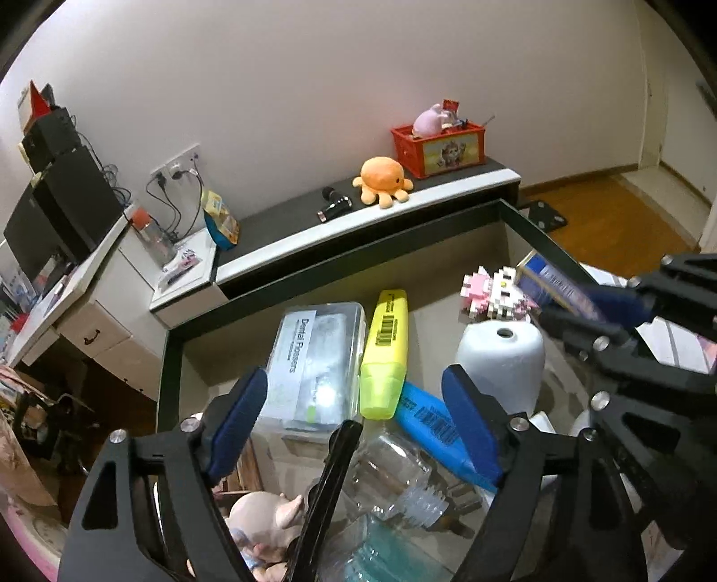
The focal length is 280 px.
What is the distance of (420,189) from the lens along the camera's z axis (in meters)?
0.890

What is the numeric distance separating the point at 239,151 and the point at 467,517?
1.138m

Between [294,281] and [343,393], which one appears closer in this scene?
[343,393]

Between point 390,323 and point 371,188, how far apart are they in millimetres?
787

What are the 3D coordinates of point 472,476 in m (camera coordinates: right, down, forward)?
(0.054, 0.082, 0.096)

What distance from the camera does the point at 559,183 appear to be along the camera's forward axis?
4.440ft

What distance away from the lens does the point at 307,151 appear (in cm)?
96.9

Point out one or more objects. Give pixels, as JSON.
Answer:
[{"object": "clear plastic flosser box", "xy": [316, 358]}]

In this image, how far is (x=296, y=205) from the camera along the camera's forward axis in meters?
1.019

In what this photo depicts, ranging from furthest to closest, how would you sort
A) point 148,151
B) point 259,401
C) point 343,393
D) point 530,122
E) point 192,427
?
1. point 530,122
2. point 148,151
3. point 343,393
4. point 259,401
5. point 192,427

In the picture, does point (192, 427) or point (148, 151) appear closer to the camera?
point (192, 427)

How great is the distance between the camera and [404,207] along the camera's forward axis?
0.837 metres

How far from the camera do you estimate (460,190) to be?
0.842 meters

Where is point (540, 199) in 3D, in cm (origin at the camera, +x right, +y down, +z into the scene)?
(114.0, -57.4, 130.9)

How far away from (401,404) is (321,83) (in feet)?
3.487

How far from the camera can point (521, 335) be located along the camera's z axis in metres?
0.112

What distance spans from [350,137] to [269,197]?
410 millimetres

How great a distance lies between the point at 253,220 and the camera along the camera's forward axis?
3.417 ft
